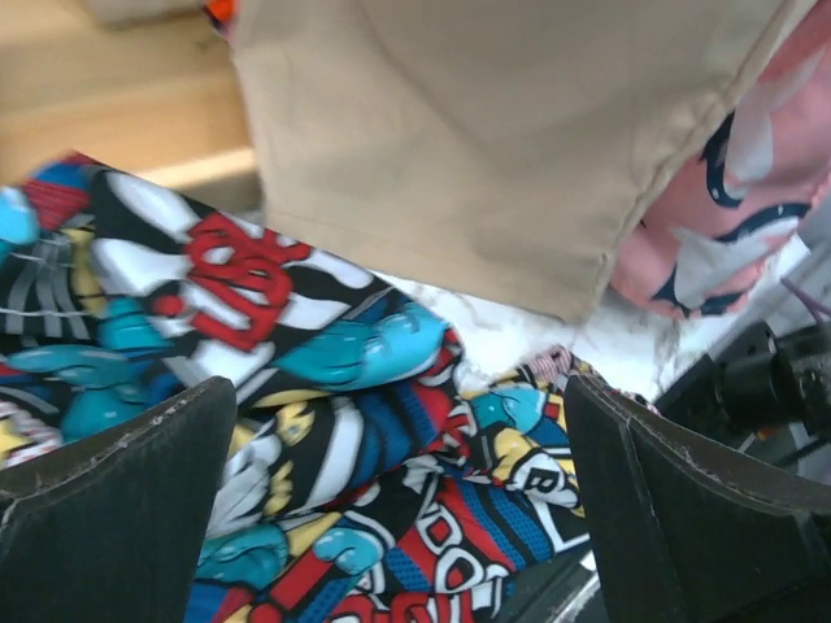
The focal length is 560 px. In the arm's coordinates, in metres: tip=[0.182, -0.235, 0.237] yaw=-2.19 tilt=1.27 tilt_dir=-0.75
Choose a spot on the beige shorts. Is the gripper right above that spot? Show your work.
Beige shorts: pixel (458, 130)
Spot straight below the gripper: (303, 454)
Error right in the picture ≈ 0.096 m
Error up in the picture ≈ 0.232 m
Picture right, in the arm's axes = (cos(yaw), sin(yaw)) = (cos(-2.19), sin(-2.19)) = (-0.580, -0.814)
Picture up, in the arm's axes = (-sin(yaw), cos(yaw)) = (0.814, -0.580)
Move = error right × picture right + error up × picture up = 0.096 × (-0.580, -0.814) + 0.232 × (0.814, -0.580) = (0.133, -0.213) m
New position = tip + move = (0.182, -0.235) + (0.133, -0.213) = (0.315, -0.448) m
Length of the move = √(0.133² + (-0.213)²) = 0.251 m
Lined up (within 0.02 m)? 0.251 ≥ 0.02, so no
